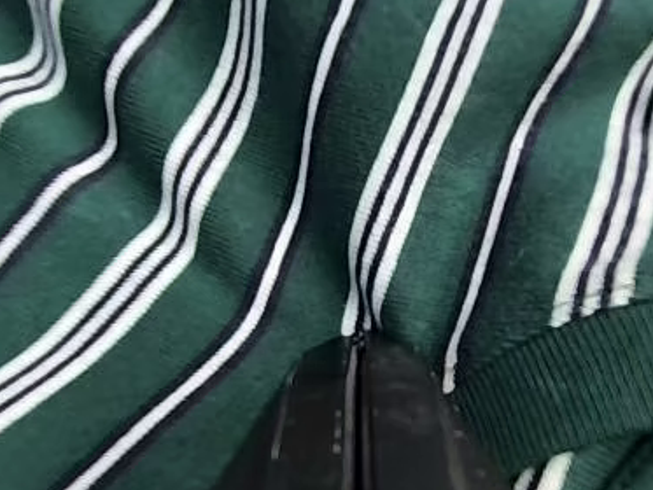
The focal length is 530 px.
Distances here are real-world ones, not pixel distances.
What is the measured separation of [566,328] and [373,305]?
34 millimetres

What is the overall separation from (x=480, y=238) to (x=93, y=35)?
108 millimetres

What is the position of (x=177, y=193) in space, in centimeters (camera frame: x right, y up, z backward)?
(-3.2, 1.1, -12.1)

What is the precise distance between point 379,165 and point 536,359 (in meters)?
0.05

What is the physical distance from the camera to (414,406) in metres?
0.07

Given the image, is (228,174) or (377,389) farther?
(228,174)

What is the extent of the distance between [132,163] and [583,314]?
10.1 cm

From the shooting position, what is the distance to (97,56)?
13.9 cm

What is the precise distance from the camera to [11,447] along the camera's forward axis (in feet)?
0.34

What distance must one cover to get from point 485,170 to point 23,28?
0.13 metres

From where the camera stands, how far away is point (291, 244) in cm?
11.0

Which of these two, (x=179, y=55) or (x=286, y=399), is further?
(x=179, y=55)

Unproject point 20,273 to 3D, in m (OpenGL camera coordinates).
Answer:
(-0.065, -0.006, -0.120)

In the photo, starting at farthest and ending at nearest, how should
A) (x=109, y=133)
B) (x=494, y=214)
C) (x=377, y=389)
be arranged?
1. (x=109, y=133)
2. (x=494, y=214)
3. (x=377, y=389)

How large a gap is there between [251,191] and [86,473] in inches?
2.45

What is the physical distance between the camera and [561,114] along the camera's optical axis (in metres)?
0.10

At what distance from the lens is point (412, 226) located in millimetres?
101

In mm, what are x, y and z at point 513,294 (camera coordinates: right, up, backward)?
(33, -9, -90)

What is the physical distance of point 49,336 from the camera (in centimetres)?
11.3

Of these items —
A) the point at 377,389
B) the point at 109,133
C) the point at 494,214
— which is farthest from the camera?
the point at 109,133

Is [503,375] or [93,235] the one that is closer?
[503,375]

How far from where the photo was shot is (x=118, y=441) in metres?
0.10

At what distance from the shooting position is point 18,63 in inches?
5.80
